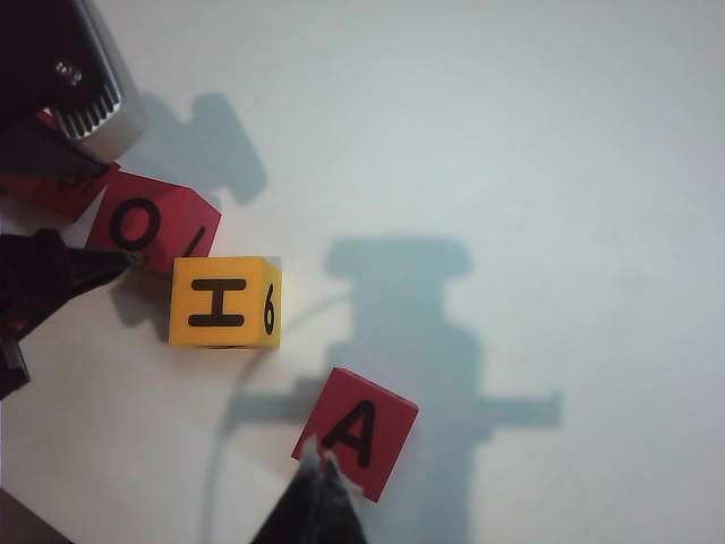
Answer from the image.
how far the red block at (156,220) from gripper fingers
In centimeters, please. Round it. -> approximately 24 centimeters
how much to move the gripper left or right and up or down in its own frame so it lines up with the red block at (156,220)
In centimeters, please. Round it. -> left 12 centimeters, then down 5 centimeters
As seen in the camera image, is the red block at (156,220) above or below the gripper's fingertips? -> above
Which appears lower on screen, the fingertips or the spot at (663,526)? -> the spot at (663,526)
